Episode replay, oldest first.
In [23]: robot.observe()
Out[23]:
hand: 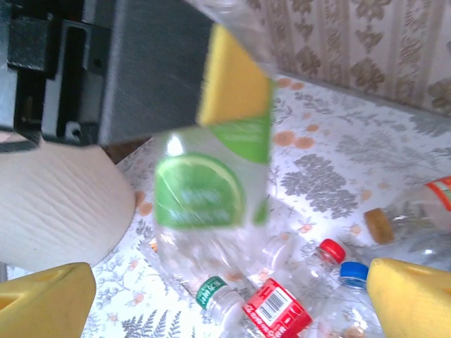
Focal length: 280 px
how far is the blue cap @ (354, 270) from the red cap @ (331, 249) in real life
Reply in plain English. Going straight from the red cap @ (331, 249) to the blue cap @ (354, 270) covers 3.2 cm.
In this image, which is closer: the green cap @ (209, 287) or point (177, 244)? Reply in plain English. Depth-wise, of the green cap @ (209, 287) and point (177, 244), the nearer is point (177, 244).
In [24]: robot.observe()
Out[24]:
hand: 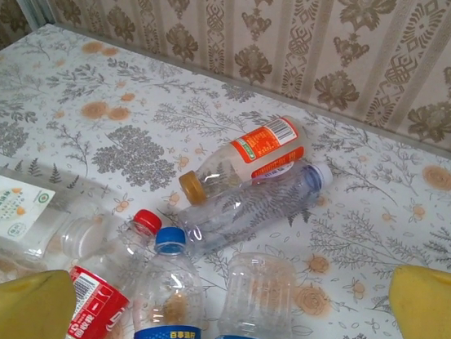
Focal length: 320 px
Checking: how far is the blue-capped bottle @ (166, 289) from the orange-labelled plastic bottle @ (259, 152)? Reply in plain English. As the crow flies, the blue-capped bottle @ (166, 289) to the orange-labelled plastic bottle @ (259, 152) is 17.4 cm.
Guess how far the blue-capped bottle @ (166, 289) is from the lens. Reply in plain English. From the lens, the blue-capped bottle @ (166, 289) is about 29.2 cm away.
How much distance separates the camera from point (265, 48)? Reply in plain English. The range from the camera to point (265, 48) is 49.1 cm.
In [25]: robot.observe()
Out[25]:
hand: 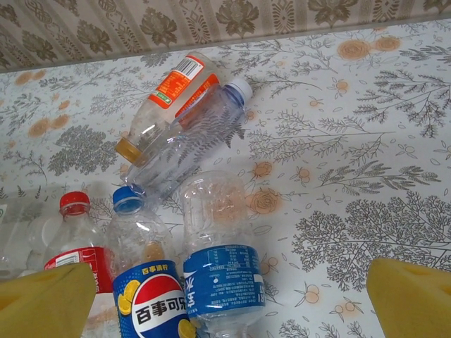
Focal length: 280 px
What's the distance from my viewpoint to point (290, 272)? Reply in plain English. Relative to the camera, point (290, 272) sits at a depth of 24.9 cm.
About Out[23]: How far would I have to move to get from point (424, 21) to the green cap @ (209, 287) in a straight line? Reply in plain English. The 3D distance between point (424, 21) and the green cap @ (209, 287) comes to 46.2 cm.
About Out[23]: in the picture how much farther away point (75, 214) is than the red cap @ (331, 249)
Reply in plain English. How much farther point (75, 214) is than the red cap @ (331, 249) from the camera: 8.7 cm.
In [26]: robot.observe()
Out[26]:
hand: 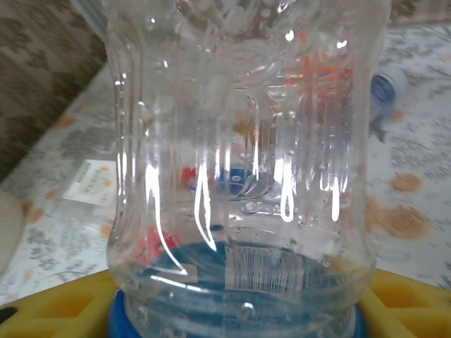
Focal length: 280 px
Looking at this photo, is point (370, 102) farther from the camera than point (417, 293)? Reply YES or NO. YES
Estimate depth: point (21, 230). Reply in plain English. The camera depth at point (21, 230) is 43.3 cm.
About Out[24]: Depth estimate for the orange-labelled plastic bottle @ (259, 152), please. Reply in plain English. The estimated depth of the orange-labelled plastic bottle @ (259, 152) from the camera is 36.5 cm.
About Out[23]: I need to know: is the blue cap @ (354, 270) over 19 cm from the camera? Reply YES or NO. YES
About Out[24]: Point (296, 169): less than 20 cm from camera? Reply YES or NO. NO
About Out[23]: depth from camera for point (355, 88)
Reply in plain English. The distance from the camera to point (355, 88) is 55.7 cm.
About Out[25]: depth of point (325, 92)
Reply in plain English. Point (325, 92) is at a depth of 34.0 cm.
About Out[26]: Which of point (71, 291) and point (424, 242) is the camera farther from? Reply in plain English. Between point (424, 242) and point (71, 291), the one that lies farther from the camera is point (424, 242).
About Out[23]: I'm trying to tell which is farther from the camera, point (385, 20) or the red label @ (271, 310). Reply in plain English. Measured from the camera, the farther of point (385, 20) and the red label @ (271, 310) is point (385, 20).
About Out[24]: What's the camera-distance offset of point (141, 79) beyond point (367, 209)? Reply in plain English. Seen from the camera, point (141, 79) lies further off than point (367, 209) by about 15.6 cm.
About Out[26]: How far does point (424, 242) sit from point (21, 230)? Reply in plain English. A straight line from point (21, 230) to point (424, 242) would be 53.3 cm long.
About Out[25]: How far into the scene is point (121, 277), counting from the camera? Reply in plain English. The distance from the camera to point (121, 277) comes out to 22.5 cm.
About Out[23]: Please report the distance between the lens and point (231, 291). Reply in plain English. Measured from the camera, point (231, 291) is 32.0 cm away.
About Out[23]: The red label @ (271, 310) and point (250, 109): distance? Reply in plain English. The segment joining the red label @ (271, 310) and point (250, 109) has a length of 23.1 cm.
